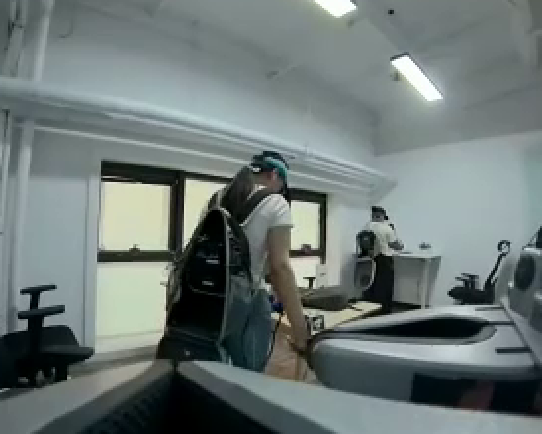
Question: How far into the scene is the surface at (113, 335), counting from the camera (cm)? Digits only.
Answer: 246.6

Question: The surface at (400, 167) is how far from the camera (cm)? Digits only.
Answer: 516.2

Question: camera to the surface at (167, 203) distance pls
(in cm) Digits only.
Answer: 300.0

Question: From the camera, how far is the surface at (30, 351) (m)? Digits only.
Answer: 1.080

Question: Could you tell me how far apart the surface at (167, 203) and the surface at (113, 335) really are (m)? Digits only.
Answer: 1.484

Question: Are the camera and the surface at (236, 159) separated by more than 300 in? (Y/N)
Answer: N

